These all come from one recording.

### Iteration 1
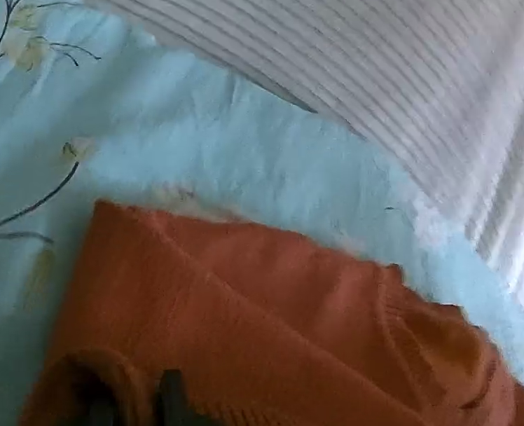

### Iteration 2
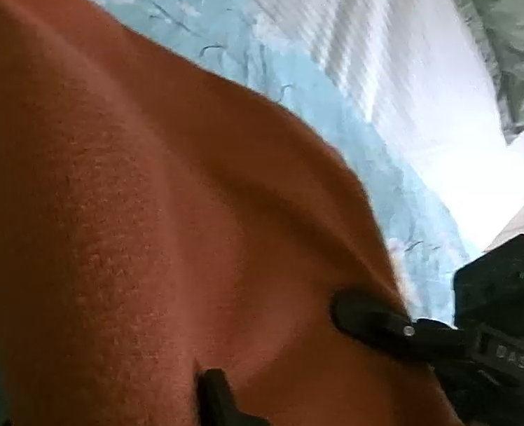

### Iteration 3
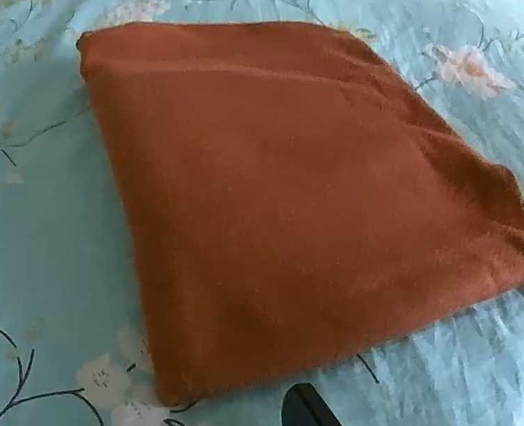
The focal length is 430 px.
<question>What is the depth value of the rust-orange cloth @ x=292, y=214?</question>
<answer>21.5 cm</answer>
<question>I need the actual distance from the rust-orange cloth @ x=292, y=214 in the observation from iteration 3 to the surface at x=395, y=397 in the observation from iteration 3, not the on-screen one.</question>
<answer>10.1 cm</answer>
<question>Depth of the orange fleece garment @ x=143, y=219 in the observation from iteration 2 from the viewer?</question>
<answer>10.9 cm</answer>
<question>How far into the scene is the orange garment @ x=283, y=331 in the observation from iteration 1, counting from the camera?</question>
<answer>16.2 cm</answer>
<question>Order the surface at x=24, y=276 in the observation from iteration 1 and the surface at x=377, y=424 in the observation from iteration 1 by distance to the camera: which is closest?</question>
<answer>the surface at x=24, y=276 in the observation from iteration 1</answer>
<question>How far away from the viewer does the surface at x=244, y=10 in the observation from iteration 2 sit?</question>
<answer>45.1 cm</answer>
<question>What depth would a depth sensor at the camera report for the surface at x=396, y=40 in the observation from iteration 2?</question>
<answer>56.1 cm</answer>
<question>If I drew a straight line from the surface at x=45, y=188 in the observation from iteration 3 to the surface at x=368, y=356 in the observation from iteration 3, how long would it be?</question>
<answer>22.2 cm</answer>
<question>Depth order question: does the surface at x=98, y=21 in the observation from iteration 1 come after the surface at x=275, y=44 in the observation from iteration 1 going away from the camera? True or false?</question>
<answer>false</answer>
